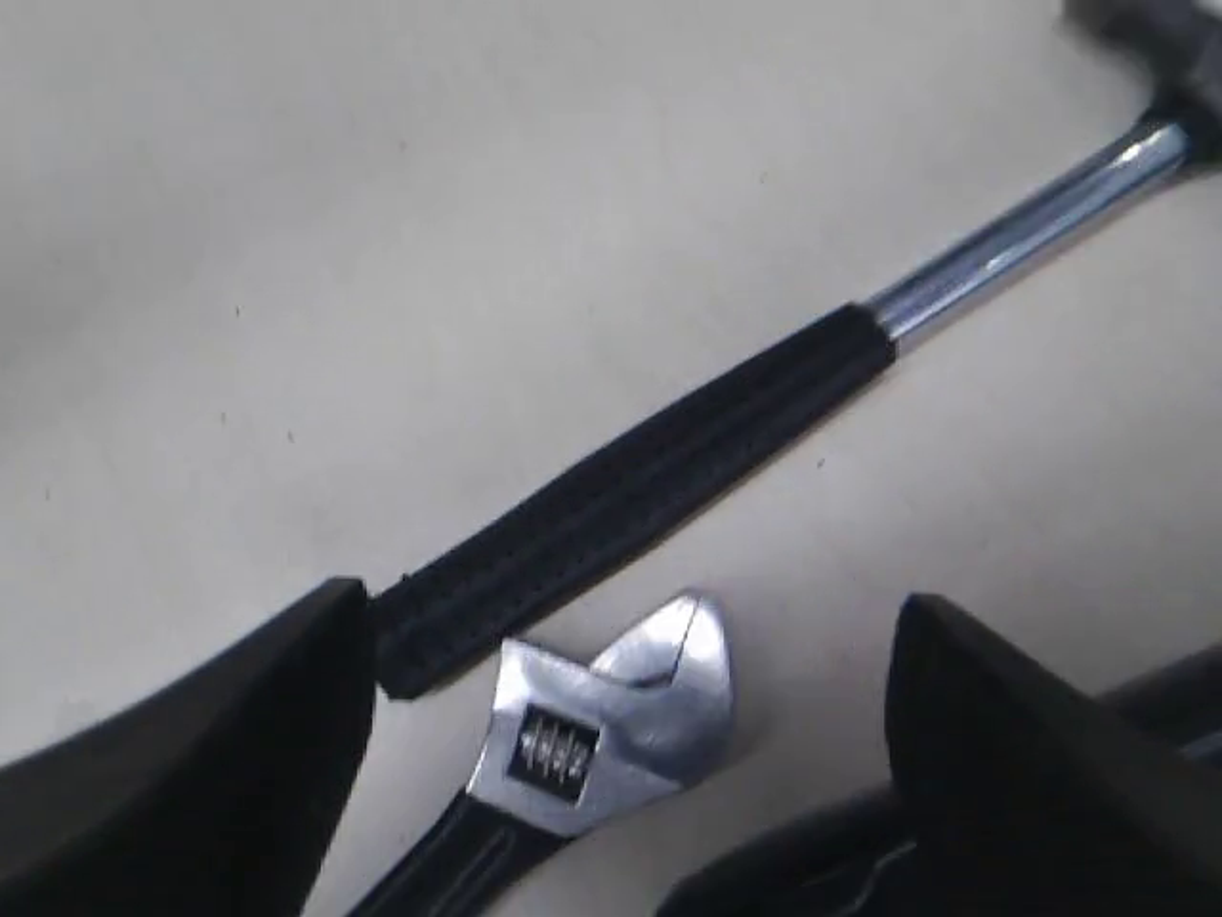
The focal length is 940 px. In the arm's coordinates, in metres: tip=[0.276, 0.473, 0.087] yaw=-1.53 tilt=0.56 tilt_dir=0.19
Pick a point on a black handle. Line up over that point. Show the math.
Black handle: at (474, 853)
Spot straight below the gripper: (644, 650)
Gap right in the image ≈ -0.036 m
Gap up in the image ≈ -0.042 m
Image right, in the arm's axes = (cos(yaw), sin(yaw)) = (cos(-1.53), sin(-1.53)) = (0.041, -0.999)
Image up, in the arm's axes = (-sin(yaw), cos(yaw)) = (0.999, 0.041)
Move = gap right × image right + gap up × image up = -0.036 × (0.041, -0.999) + (-0.042) × (0.999, 0.041) = (-0.043, 0.034) m
New position = tip + move = (0.276, 0.473) + (-0.043, 0.034) = (0.233, 0.507) m
Distance to move = √((-0.043)² + 0.034²) = 0.055 m
Lined up before the move (within 0.02 m)? 0.055 ≥ 0.02, so no
